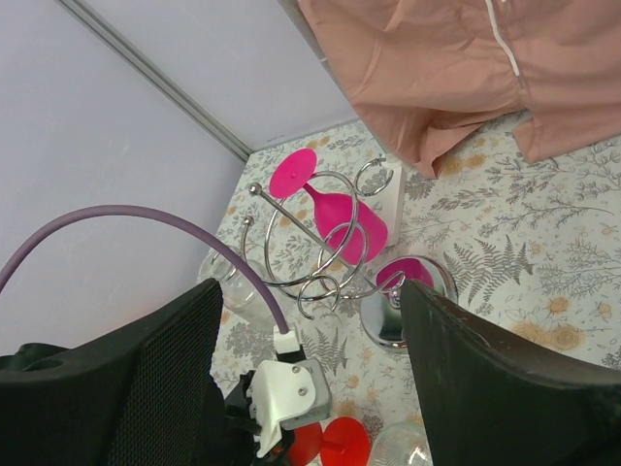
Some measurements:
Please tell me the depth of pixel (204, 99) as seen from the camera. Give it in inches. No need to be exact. Approximately 41 inches.
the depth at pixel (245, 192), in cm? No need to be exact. It's about 107 centimeters away.
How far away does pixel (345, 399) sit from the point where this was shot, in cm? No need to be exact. Approximately 59 centimeters.
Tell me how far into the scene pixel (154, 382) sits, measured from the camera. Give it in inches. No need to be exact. It's about 3 inches away.
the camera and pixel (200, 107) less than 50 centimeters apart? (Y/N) N.
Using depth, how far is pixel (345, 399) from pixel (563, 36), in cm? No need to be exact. About 53 centimeters, straight-line.
